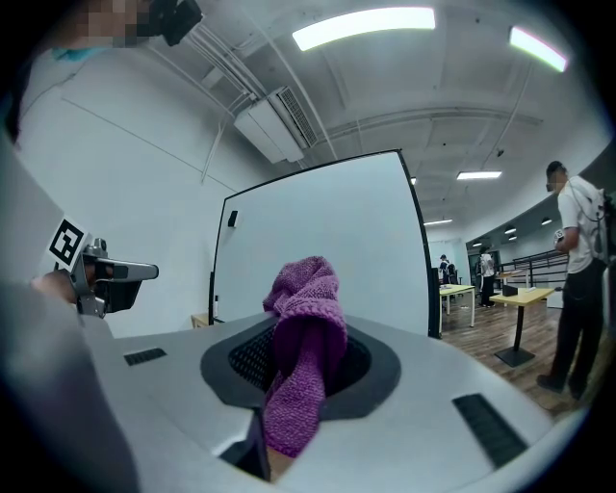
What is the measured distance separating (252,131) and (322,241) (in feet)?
5.824

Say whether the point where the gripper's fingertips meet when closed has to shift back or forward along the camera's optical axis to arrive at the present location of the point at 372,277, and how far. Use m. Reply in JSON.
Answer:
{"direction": "forward", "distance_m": 0.412}

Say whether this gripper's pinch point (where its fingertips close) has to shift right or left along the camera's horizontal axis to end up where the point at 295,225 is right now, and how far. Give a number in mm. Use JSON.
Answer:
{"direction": "left", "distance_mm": 44}

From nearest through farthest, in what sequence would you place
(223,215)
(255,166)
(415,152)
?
(223,215)
(255,166)
(415,152)

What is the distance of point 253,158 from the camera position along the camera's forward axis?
195.3 centimetres

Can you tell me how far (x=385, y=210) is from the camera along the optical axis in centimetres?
55.0

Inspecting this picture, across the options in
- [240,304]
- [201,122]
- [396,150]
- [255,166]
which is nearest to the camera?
[396,150]

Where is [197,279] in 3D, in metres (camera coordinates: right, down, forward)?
(-0.991, 0.350, 1.142)

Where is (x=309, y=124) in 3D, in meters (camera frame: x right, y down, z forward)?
(0.052, -1.497, 1.566)

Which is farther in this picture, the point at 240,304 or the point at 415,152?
the point at 415,152

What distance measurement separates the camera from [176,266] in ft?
3.224

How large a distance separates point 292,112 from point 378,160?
140.2 centimetres

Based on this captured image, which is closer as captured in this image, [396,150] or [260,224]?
[396,150]

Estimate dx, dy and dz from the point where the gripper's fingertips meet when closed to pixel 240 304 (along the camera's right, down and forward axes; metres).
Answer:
(-0.364, 0.306, 0.644)

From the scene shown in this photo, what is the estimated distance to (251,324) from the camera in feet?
0.262

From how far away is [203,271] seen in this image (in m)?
1.205

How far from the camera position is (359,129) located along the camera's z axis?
1.781m

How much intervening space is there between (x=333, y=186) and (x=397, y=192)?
0.291 m

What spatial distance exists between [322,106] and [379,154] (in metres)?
1.865

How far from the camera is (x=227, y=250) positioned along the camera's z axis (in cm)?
88.1

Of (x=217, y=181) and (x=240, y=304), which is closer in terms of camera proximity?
(x=240, y=304)

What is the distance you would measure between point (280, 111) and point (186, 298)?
214.8 cm

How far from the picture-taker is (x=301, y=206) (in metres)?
0.720

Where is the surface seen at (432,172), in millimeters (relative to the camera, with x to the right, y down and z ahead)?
(3377, -1831, 2914)

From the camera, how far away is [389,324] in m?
0.451

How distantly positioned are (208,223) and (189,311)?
84.9 centimetres

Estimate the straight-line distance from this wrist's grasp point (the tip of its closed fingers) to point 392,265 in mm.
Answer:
515
